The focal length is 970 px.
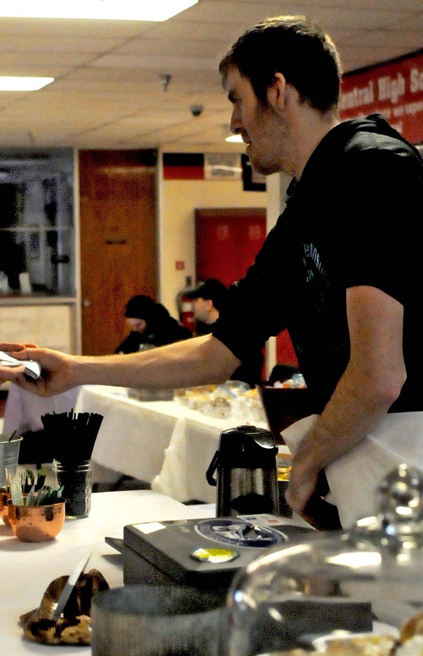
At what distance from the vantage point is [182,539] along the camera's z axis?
1225 mm

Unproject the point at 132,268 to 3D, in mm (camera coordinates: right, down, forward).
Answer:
(-929, -695, 11337)

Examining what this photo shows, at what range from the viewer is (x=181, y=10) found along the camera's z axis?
4.93 metres

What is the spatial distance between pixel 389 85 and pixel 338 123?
15.9 feet

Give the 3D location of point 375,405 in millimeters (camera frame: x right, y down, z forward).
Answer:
(232, 110, 1377)

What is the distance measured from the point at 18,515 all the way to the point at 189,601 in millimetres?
851

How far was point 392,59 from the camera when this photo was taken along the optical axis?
6.24 m

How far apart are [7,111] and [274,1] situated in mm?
4123

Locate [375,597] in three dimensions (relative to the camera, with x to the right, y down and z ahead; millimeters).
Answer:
(143, 235, 848)

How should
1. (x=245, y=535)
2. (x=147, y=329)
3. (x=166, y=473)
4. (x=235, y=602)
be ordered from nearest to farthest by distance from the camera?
(x=235, y=602) → (x=245, y=535) → (x=166, y=473) → (x=147, y=329)

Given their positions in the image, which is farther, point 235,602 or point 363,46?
point 363,46

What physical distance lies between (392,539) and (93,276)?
10615mm

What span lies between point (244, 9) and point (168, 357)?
3.41 meters

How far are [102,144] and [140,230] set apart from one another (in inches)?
42.4

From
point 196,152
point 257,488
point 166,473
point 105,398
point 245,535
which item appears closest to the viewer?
point 245,535

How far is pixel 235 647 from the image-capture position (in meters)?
0.83

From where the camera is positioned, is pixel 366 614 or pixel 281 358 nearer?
pixel 366 614

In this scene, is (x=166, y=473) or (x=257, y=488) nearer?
(x=257, y=488)

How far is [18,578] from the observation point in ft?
5.21

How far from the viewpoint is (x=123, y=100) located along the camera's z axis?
782cm

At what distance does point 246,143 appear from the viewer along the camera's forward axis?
1777 mm

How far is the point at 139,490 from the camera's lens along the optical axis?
7.83 feet

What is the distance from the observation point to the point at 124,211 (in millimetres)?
11243
